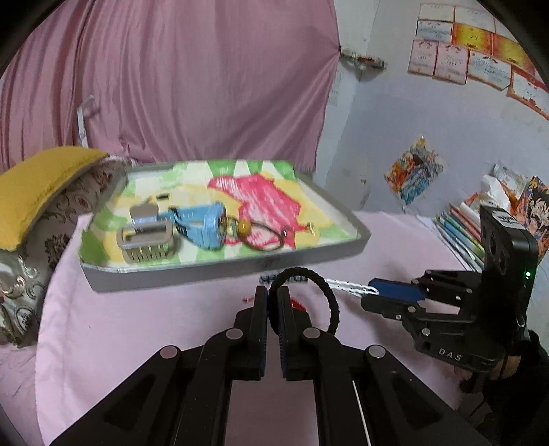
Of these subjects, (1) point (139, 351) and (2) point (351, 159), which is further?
(2) point (351, 159)

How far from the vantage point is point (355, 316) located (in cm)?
20.2

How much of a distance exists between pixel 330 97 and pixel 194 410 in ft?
5.127

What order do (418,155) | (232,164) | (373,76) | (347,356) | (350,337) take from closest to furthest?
(347,356), (350,337), (232,164), (418,155), (373,76)

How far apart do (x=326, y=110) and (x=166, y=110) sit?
102.0 cm

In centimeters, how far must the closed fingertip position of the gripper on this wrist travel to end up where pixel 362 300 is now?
9.2

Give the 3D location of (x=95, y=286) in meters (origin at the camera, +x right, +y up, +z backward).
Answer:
(-0.162, -0.044, -0.141)

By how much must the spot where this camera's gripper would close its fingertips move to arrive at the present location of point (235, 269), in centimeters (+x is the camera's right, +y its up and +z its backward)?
(-3.4, 0.6, -6.5)

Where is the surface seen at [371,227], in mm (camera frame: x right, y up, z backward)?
(192, 22, -372)

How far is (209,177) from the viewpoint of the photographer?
0.357 metres

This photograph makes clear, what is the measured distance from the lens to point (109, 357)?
10.9 cm

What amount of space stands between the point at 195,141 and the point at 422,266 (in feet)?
4.036

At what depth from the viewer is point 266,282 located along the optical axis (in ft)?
0.692

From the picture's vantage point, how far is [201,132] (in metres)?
1.063

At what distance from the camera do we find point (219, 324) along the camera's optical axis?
0.164 meters

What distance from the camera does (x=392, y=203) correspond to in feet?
3.459

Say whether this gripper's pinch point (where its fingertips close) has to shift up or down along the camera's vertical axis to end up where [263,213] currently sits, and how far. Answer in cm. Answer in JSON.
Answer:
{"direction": "up", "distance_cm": 7.3}

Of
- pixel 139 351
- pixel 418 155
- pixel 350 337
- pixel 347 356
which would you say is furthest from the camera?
pixel 418 155

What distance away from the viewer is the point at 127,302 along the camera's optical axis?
0.153 meters

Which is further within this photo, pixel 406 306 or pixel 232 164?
pixel 232 164

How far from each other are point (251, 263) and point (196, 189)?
7.84 inches

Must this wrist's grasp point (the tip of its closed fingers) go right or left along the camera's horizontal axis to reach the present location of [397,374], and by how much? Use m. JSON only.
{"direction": "right", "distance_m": 0.041}

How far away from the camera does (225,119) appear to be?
104.9cm

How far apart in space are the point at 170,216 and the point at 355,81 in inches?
62.16

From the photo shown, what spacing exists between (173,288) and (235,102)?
1.152 meters

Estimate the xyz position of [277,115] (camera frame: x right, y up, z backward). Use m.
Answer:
(0.040, 0.748, -1.123)

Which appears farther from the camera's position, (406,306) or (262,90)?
(262,90)
